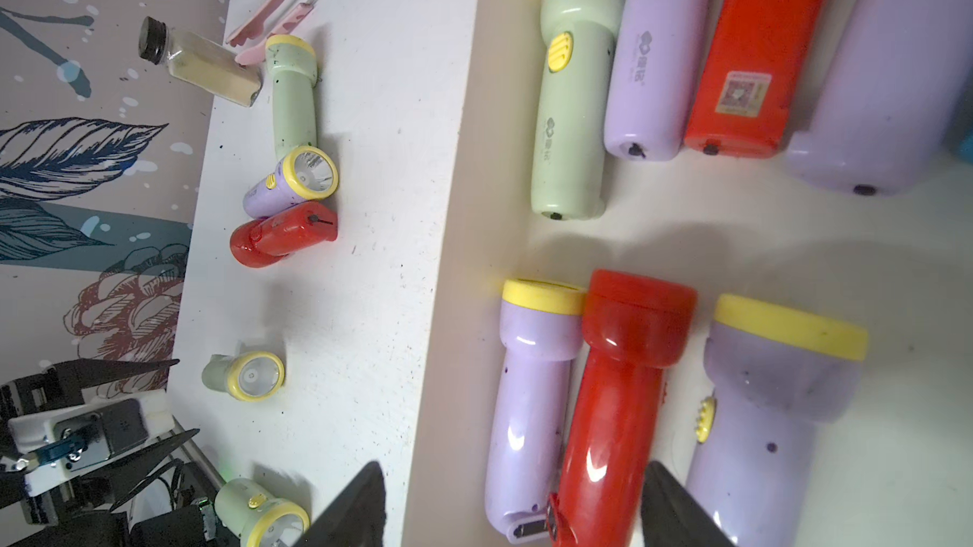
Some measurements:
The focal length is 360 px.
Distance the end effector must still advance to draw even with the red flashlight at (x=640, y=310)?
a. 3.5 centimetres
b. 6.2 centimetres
b
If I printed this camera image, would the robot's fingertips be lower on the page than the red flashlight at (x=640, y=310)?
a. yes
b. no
a
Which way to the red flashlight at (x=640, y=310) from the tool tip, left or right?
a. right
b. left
a
